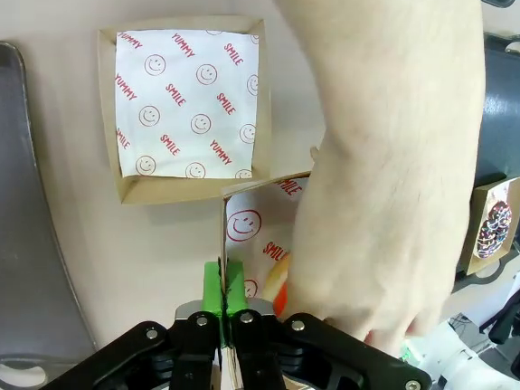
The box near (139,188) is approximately 0.14m in width.
